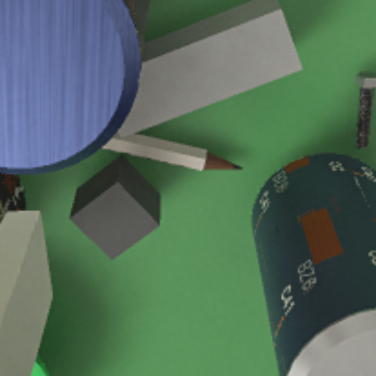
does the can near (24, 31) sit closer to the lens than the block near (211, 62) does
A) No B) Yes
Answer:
B
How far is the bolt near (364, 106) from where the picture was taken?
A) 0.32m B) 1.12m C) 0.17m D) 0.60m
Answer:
A
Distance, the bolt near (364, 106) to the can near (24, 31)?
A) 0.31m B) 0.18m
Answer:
B
